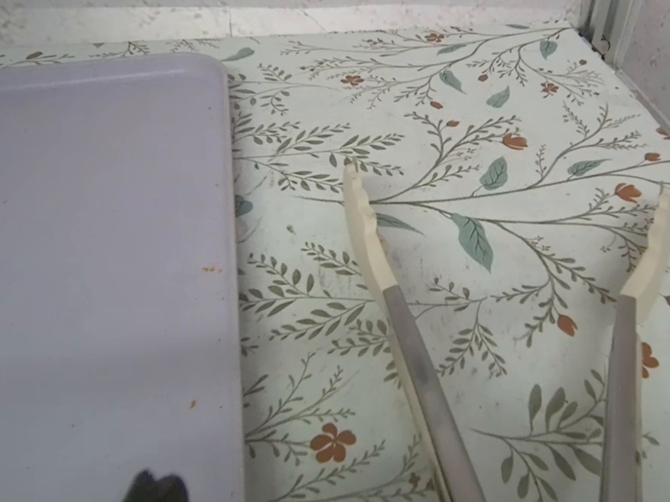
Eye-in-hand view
Operator: how far away is the surface at column 187, row 82 from the camera in this shot
Robot: 36.7 cm
Operator: how far away is the surface at column 13, row 468 from the camera in this shot
Robot: 20.1 cm
Operator: how far away is the surface at column 351, row 67 from the camera in this shot
Robot: 37.9 cm
